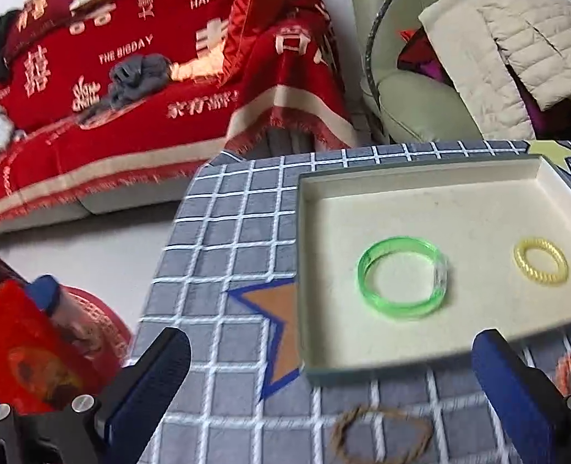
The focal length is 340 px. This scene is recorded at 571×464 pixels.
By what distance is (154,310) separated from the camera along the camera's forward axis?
0.282 metres

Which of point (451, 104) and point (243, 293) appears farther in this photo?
point (451, 104)

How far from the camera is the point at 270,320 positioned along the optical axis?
0.261 m

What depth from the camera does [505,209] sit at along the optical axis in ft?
0.973

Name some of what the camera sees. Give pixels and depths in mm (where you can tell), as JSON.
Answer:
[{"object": "cream tray", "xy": [302, 265], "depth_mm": 269}, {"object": "red bag", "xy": [24, 363]}, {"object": "red-covered sofa", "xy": [133, 77], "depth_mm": 1098}, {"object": "yellow coil ring", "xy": [540, 262]}, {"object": "green armchair", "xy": [413, 21]}, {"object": "green bangle", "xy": [401, 277]}]

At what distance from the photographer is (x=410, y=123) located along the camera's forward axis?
618 mm

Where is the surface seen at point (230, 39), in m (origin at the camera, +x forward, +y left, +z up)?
(0.950, 0.191, 0.605)

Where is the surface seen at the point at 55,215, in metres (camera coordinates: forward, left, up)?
(1.212, 0.994, 0.070)

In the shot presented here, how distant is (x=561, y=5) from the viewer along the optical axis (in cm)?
46.2

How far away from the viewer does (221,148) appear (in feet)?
3.061

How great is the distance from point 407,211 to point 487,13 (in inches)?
24.00

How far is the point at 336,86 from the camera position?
0.817m

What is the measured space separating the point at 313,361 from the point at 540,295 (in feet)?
0.630

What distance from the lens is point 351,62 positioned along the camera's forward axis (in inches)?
57.28

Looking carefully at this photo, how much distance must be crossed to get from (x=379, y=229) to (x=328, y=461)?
20.7cm

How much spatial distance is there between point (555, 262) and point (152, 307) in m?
0.368

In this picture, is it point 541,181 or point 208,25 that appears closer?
point 541,181

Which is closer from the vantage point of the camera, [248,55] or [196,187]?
[196,187]
